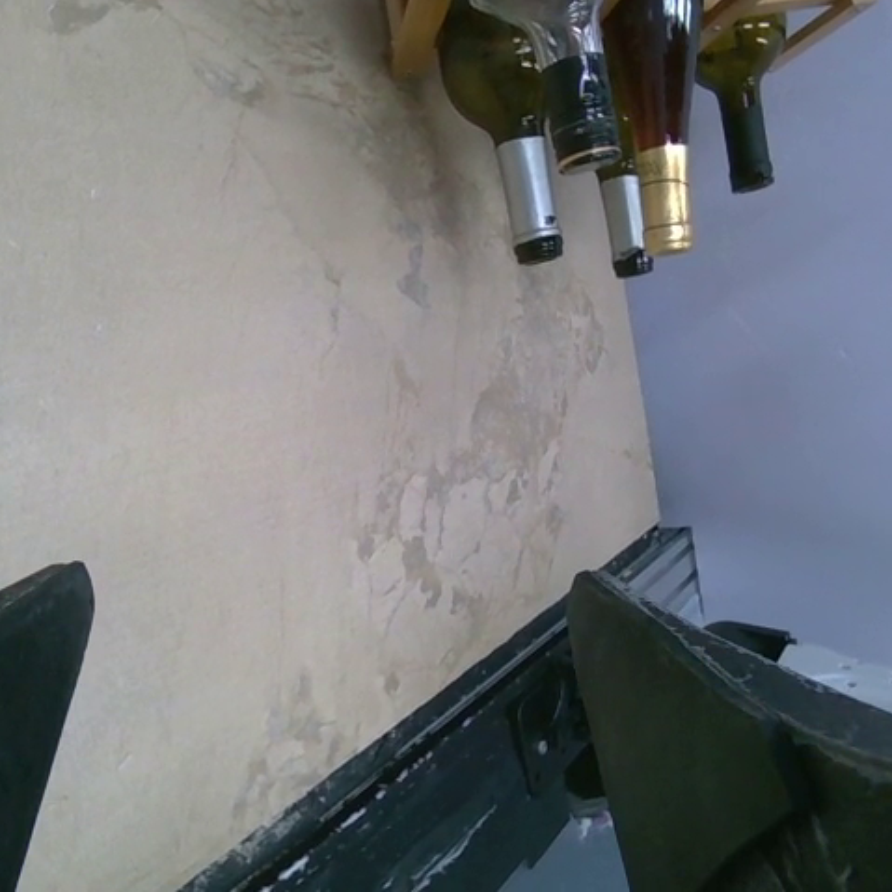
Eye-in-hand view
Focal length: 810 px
Along the approach direction, how far must the gripper still advance to reach the light wooden wine rack at (408, 40)?
(A) 35.3 in
(B) 76.3 in
(C) 16.3 in
(D) 7.5 in
Answer:
(C) 16.3 in
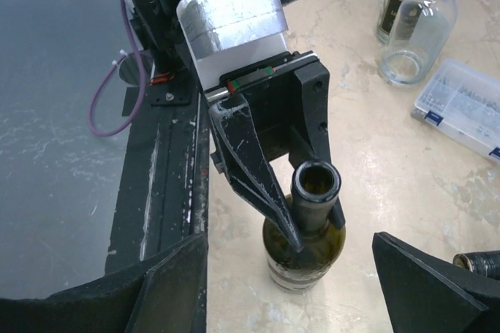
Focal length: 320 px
Along the approach direction, how far must the gripper still advance to reach the wine bottle at (299, 268)?
(A) 0.4 in
(B) 0.9 in
(C) 2.1 in
Answer:
(C) 2.1 in
